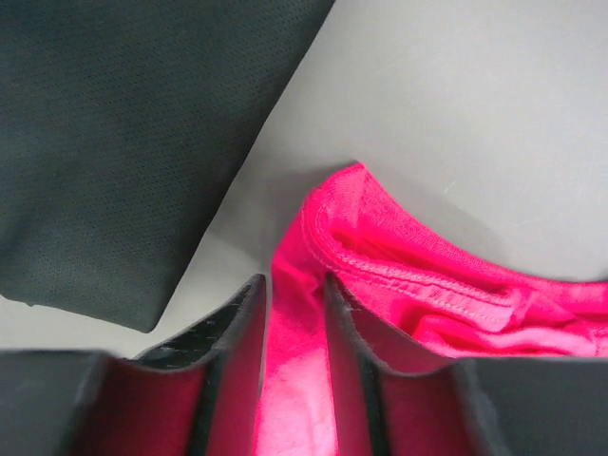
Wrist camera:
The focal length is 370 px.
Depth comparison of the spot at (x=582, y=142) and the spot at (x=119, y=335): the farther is the spot at (x=119, y=335).
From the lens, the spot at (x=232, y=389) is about 7 centimetres away.
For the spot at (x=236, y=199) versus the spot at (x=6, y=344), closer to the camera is the spot at (x=236, y=199).
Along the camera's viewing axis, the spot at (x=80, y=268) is 14 centimetres out.
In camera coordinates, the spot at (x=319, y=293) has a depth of 15 centimetres.
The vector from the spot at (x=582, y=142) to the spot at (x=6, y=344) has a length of 26 centimetres.
